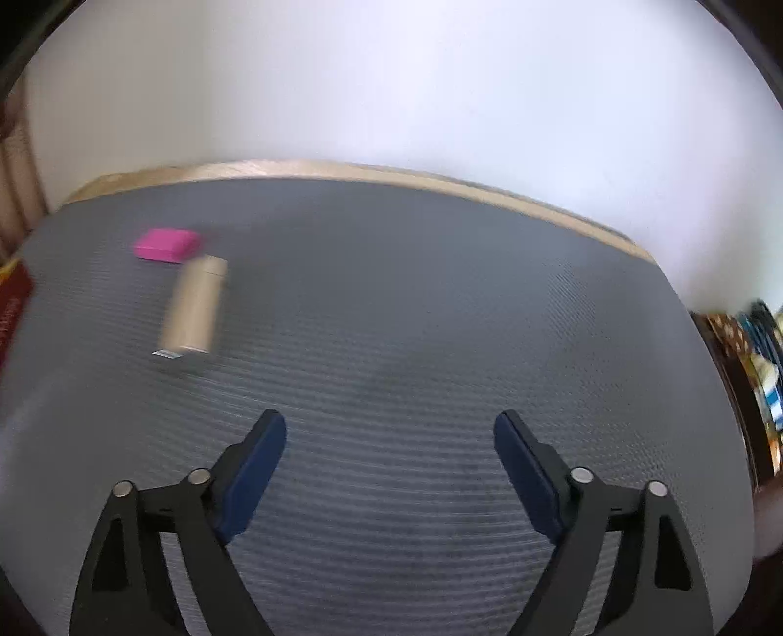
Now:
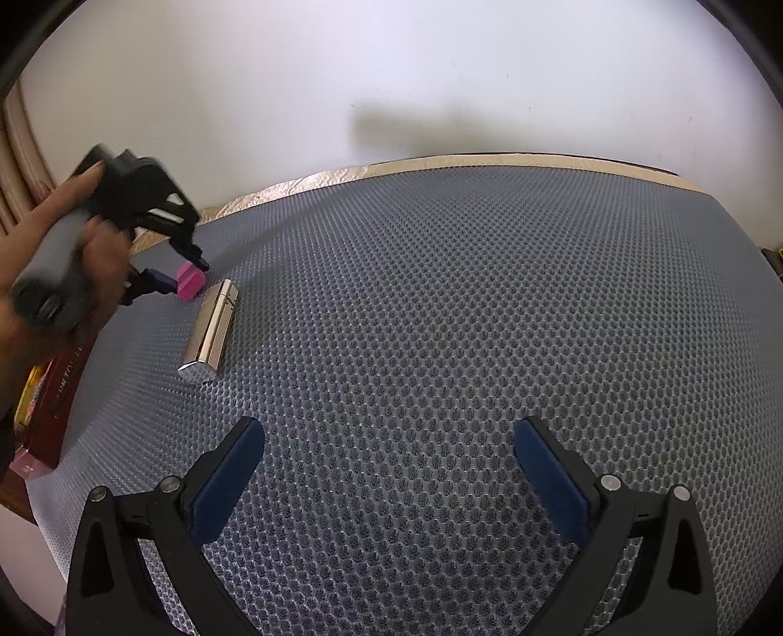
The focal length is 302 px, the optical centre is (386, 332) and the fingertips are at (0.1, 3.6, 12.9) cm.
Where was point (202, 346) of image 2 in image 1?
[188, 327]
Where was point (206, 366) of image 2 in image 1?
[195, 351]
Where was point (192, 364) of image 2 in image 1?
[177, 346]
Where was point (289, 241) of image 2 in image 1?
[274, 226]
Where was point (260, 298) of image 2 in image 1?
[244, 280]
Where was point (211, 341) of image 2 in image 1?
[202, 324]
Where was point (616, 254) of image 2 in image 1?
[571, 296]
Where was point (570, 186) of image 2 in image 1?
[534, 231]
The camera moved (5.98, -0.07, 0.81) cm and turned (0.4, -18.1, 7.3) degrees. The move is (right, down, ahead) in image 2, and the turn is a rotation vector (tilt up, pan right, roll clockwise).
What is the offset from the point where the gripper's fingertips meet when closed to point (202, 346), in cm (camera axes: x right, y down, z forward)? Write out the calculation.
Same point in image 1: (188, 327)
Lens distortion: large, but it mostly cancels out here
Without the rotation = (188, 327) rotated by (-0.4, 18.1, -7.3) degrees = (305, 346)
Shift in x = 305 - 202 = 103 px
Pixels from centre = 305 - 386 = -81 px
Depth = (focal length * move right - pixels from centre * move ahead) / shift = (302 * 5.98 - (-81) * 0.81) / 103 = (1805.96 - (-65.61)) / 103 = 1871.57 / 103 = 18.2 cm
Right of the camera: about -12.8 cm
Down from the camera: about 1.0 cm
From the fingertips = (right, down, depth) - fingertips = (-12.8, 1.0, 18.2) - (0.1, 3.6, 12.9) = (-12.9, -2.6, 5.3) cm
Between the fingers? no
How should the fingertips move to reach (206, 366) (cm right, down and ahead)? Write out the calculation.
Same point in image 1: (195, 351)
Lens distortion: large, but it mostly cancels out here
Without the rotation = (195, 351) rotated by (-0.4, 18.1, -7.3) degrees = (313, 366)
Shift in x = 313 - 206 = 107 px
Pixels from centre = 313 - 386 = -73 px
Depth = (focal length * move right - pixels from centre * move ahead) / shift = (302 * 5.98 - (-73) * 0.81) / 107 = (1805.96 - (-59.13)) / 107 = 1865.09 / 107 = 17.4 cm
Right of the camera: about -12.0 cm
Down from the camera: about 2.3 cm
From the fingertips = (right, down, depth) - fingertips = (-12.0, 2.3, 17.4) - (0.1, 3.6, 12.9) = (-12.1, -1.3, 4.5) cm
Between the fingers? no
